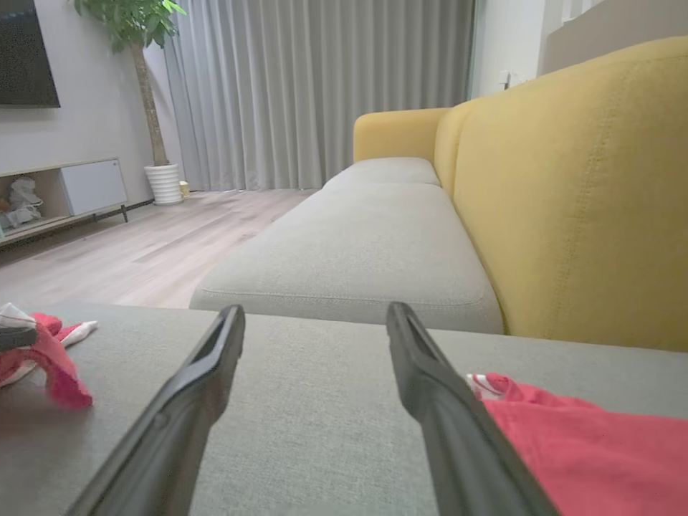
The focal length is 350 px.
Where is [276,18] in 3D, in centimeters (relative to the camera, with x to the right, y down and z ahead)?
(-63.4, -224.0, 340.6)

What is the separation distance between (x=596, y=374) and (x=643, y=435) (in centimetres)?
12.7

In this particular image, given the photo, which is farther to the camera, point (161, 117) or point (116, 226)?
point (161, 117)

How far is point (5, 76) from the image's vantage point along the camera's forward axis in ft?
6.59

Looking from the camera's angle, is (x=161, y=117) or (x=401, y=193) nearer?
(x=401, y=193)

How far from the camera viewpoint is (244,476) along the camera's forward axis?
215 mm

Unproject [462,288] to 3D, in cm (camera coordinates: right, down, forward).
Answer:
(19.1, 5.0, 59.0)

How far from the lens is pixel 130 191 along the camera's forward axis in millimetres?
3147

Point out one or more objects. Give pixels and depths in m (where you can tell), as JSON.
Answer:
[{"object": "garment", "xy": [46, 365]}, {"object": "yellow backrest", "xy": [604, 180], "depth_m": 0.424}]

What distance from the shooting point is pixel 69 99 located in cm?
254.1

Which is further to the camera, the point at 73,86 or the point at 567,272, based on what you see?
the point at 73,86

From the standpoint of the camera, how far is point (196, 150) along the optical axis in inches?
155.35

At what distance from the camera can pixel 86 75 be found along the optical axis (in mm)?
2699

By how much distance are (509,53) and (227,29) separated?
9.063 ft

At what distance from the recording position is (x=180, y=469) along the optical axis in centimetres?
6.0

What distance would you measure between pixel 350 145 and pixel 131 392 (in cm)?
363.5

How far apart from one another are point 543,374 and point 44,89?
322.1cm

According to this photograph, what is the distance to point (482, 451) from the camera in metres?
0.06
